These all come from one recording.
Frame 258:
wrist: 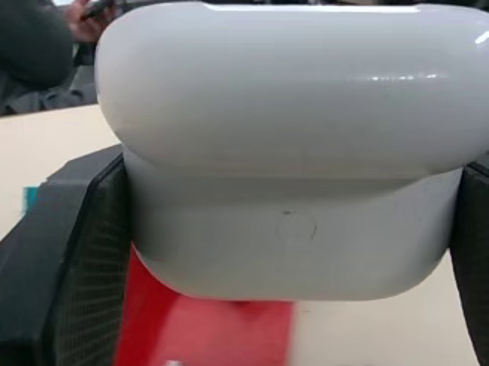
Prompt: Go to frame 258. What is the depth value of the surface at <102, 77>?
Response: 3.1 inches

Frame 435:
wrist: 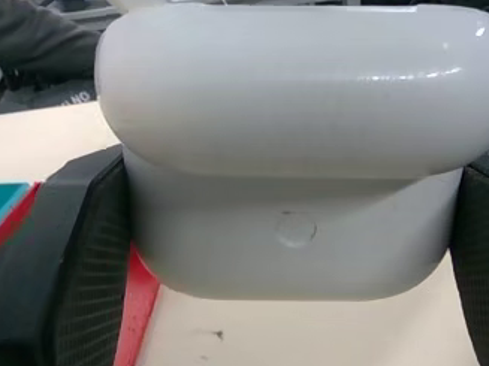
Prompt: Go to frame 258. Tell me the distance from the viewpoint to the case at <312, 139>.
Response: 2.9 inches

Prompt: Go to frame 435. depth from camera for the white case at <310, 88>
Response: 2.8 inches

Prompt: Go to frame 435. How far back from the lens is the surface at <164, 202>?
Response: 3.5 inches

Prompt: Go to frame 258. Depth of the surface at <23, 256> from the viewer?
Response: 2.7 inches

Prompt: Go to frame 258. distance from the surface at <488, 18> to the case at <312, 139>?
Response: 1.2 inches

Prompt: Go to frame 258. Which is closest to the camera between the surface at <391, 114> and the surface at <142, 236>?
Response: The surface at <391, 114>

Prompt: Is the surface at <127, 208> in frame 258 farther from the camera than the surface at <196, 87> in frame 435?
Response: Yes

